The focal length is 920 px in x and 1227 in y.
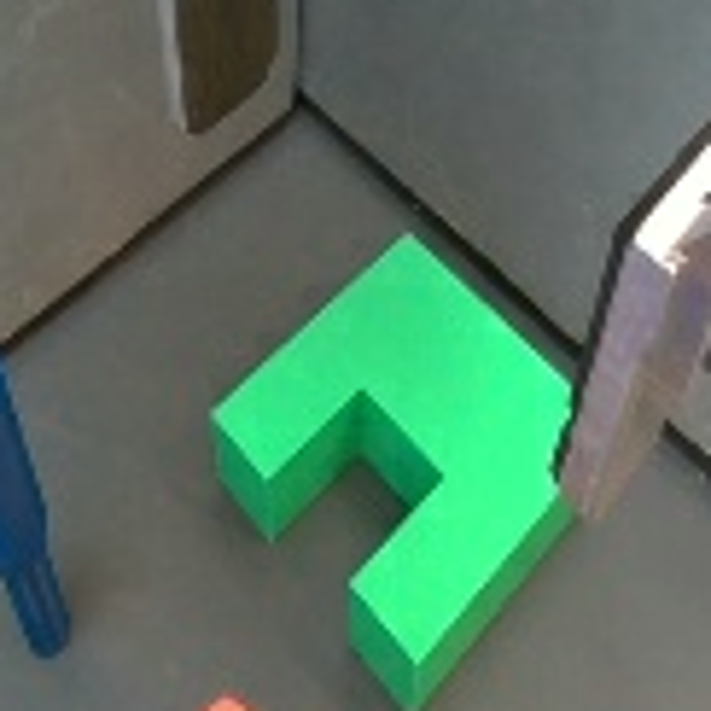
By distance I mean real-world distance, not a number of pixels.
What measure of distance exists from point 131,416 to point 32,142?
0.306 ft

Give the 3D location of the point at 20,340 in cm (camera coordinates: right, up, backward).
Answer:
(-13.7, 0.4, -36.9)

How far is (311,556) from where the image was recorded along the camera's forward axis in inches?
12.75

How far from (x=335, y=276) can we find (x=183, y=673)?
148mm

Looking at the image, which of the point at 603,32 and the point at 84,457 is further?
the point at 603,32

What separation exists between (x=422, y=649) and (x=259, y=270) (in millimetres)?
163

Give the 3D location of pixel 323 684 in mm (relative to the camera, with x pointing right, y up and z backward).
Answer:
(-11, -82, -300)

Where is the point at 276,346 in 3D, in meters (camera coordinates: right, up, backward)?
(-0.032, 0.002, -0.373)

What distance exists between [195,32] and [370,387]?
169mm

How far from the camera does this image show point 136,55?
391mm

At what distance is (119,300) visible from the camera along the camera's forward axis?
38.2 cm

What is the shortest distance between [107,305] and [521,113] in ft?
0.60

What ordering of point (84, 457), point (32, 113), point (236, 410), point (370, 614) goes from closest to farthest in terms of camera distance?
point (370, 614) < point (236, 410) < point (84, 457) < point (32, 113)

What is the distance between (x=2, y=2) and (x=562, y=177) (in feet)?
0.75

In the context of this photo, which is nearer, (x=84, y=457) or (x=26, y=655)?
(x=26, y=655)

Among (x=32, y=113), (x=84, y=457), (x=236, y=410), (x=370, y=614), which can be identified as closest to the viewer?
(x=370, y=614)

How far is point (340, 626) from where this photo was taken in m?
0.31

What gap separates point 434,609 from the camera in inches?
11.10

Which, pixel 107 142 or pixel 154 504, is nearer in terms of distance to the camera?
pixel 154 504

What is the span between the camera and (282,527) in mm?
329

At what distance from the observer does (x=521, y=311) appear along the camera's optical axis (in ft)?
1.26

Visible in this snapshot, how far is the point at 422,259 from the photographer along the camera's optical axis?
0.36 meters

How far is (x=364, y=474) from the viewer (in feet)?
1.12
